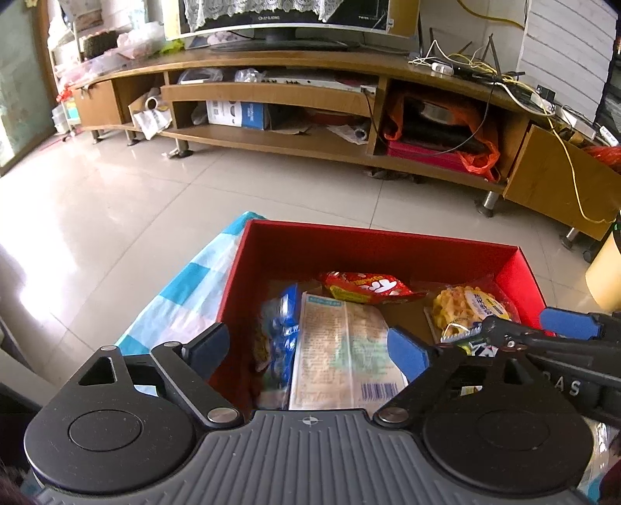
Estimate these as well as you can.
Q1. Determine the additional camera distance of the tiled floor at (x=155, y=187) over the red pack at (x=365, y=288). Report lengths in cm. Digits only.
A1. 65.8

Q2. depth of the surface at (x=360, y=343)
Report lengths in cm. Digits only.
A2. 19.1

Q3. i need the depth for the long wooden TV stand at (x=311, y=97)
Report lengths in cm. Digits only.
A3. 65.3

